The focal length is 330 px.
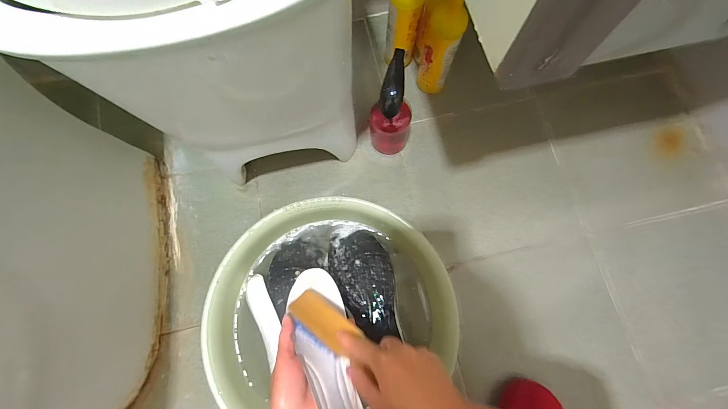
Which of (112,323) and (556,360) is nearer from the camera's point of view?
(112,323)

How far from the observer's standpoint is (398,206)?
0.661 meters

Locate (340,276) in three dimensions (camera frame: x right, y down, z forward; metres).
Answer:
(-0.038, 0.116, 0.530)

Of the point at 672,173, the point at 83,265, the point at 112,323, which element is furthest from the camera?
the point at 672,173

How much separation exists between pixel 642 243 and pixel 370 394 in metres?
0.625

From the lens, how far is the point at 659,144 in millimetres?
690

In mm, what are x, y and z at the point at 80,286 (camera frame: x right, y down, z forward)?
(-378, 110, 439)

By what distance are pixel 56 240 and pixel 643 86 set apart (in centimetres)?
110.7

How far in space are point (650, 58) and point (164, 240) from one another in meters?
1.086

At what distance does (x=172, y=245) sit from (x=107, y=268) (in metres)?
0.152

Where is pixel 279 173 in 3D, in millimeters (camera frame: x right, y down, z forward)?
(-175, -64, 685)

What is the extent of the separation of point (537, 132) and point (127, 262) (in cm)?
80.2

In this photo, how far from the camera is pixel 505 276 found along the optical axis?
0.618 metres

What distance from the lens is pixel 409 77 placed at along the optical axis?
0.710m

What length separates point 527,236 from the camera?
2.092 feet

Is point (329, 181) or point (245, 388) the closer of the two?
point (245, 388)

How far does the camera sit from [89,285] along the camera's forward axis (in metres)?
0.456

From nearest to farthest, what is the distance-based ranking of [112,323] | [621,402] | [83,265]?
[83,265]
[112,323]
[621,402]

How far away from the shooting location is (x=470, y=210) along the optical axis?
0.652 meters

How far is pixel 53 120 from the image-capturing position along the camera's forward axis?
43.8 cm

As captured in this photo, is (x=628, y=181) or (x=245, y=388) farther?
(x=628, y=181)

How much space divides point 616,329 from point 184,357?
0.779m

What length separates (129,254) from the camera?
0.550 m
